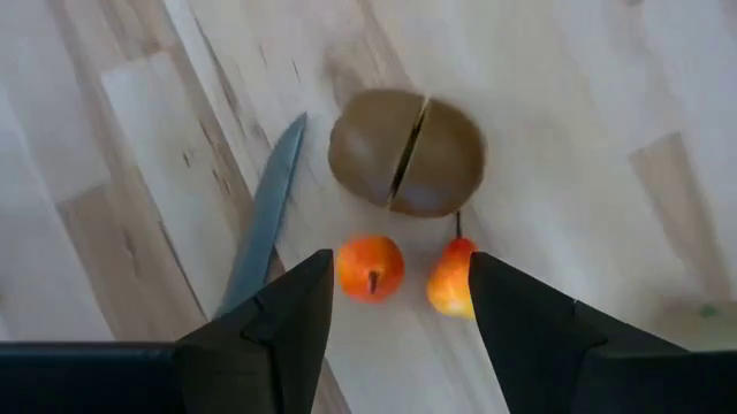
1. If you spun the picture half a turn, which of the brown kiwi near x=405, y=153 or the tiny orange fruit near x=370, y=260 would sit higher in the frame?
The tiny orange fruit.
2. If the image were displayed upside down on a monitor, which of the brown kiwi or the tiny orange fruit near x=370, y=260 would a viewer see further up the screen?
The tiny orange fruit.
